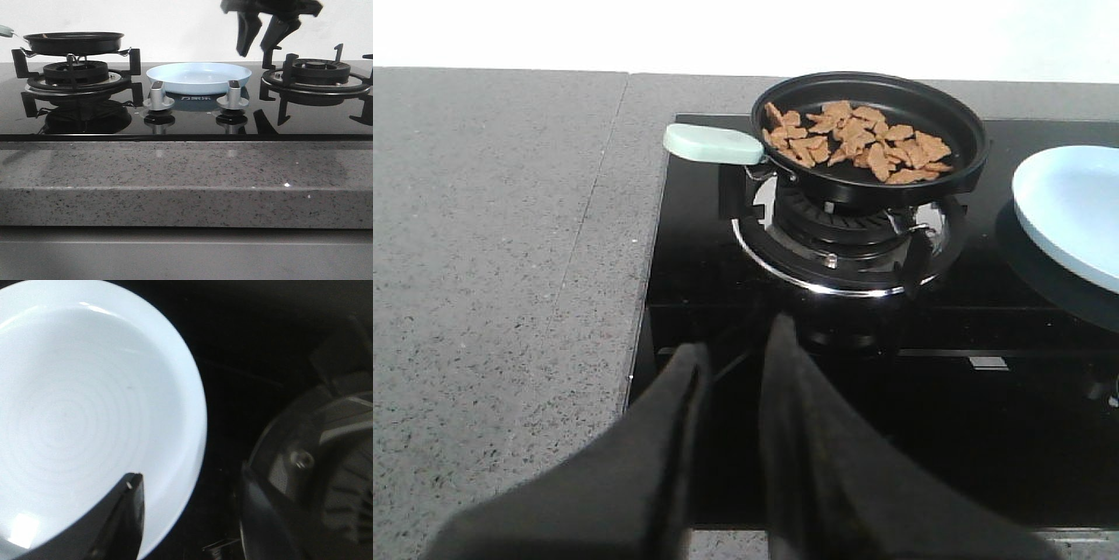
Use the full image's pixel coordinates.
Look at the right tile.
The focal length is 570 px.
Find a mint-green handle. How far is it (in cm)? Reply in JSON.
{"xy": [714, 143], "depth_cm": 32.5}
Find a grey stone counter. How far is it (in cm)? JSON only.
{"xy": [501, 269], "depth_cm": 41.5}
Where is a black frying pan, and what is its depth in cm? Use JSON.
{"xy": [958, 175], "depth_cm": 35.4}
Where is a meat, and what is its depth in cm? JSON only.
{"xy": [863, 130], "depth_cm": 42.2}
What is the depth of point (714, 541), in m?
0.28
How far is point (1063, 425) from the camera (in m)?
0.33
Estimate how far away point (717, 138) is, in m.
0.33
